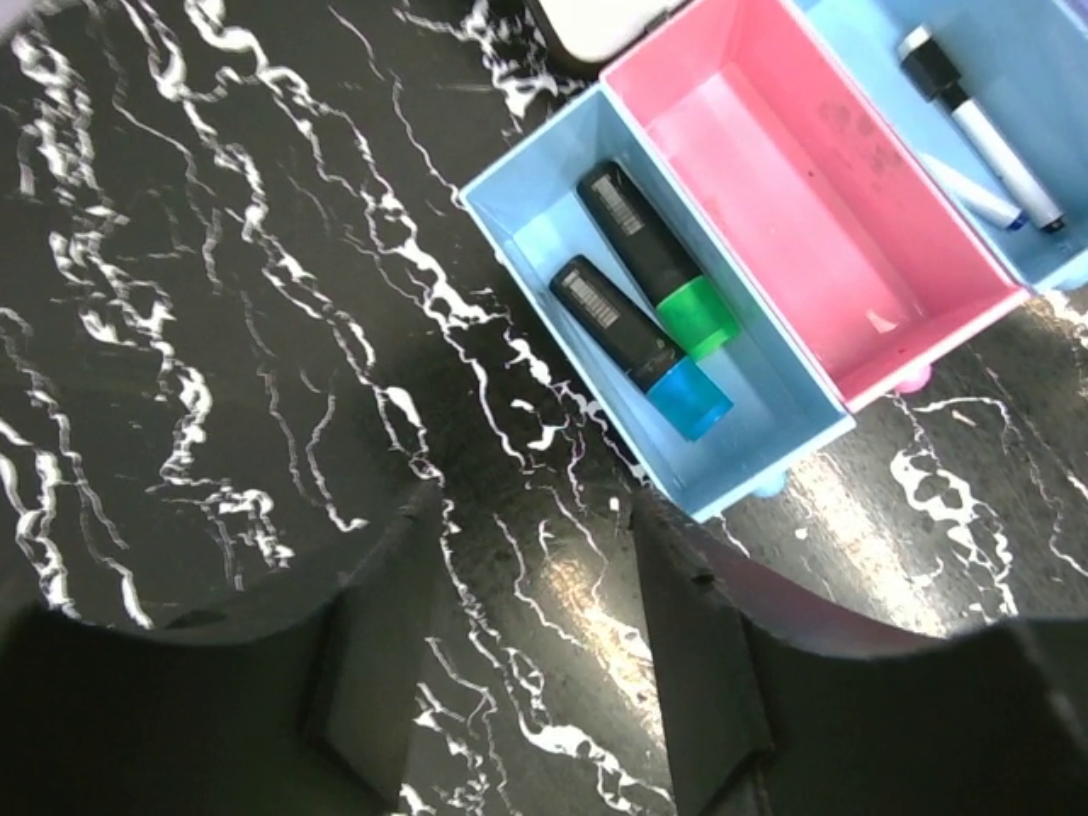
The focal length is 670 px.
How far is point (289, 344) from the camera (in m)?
0.36
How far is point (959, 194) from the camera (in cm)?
30.0
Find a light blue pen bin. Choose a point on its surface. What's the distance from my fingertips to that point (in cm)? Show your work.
Where the fingertips would meet: pixel (537, 500), depth ≈ 14.9 cm
Light blue pen bin: pixel (522, 203), depth ≈ 31.6 cm
Ahead = object depth − fingertip depth = 31.6 − 14.9 = 16.7 cm
Right of the fingertips ≈ -0.9 cm
Down from the fingertips ≈ -12.0 cm
Straight-line distance = √(ahead² + right² + down²) = √(16.7² + (-0.9)² + (-12.0)²) = 20.6 cm
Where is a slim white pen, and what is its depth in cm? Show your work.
Pixel: (935, 75)
Edges: (906, 37), (1054, 232)
Apparent span = √((1054 − 906)² + (232 − 37)²) = 245 px
Physical span ≈ 11.1 cm
Distance = focal length × physical span / apparent span = 670 × 11.1 / 245 = 30.4 cm
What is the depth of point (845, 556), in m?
0.31
